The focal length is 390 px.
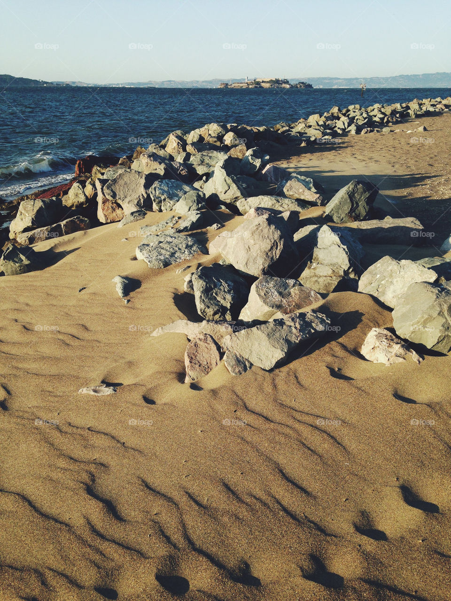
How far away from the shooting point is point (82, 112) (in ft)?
116

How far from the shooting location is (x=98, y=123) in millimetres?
26969

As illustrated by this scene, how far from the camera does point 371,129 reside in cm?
1923

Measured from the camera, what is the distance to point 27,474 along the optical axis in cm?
298

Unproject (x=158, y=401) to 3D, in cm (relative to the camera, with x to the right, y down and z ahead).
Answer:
(-61, 92, 355)

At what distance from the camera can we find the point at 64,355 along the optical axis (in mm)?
4426

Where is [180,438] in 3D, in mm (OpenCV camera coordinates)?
(-362, 1109, 3141)

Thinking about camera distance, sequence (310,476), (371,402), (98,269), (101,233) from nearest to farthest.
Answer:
(310,476) < (371,402) < (98,269) < (101,233)

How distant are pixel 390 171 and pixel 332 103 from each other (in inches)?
1346

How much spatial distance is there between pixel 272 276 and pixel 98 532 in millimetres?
3443

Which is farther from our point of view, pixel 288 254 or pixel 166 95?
pixel 166 95

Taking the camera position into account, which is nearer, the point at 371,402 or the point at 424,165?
the point at 371,402

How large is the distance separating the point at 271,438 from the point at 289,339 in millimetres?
980

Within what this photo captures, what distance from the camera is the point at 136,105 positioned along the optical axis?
43.4m

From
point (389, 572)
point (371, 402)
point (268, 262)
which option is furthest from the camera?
point (268, 262)

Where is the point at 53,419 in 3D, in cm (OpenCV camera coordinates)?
(-155, 107, 350)

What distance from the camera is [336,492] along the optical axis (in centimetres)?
262

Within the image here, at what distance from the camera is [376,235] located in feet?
21.0

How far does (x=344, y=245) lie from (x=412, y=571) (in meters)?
3.69

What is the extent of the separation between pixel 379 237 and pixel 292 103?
4017 centimetres

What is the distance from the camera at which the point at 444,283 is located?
12.8 feet

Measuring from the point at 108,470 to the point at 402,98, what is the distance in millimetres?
57617

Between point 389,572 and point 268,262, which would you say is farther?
point 268,262
